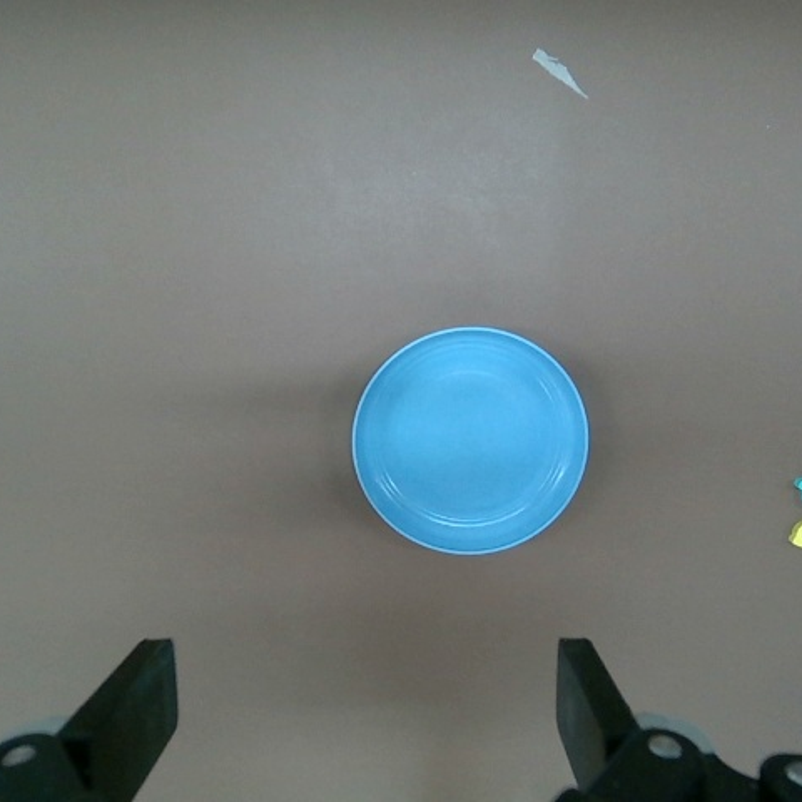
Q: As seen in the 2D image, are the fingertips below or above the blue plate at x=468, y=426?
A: Below.
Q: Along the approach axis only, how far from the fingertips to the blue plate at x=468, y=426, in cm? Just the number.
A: 39.5
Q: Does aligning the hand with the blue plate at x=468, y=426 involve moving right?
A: Yes.
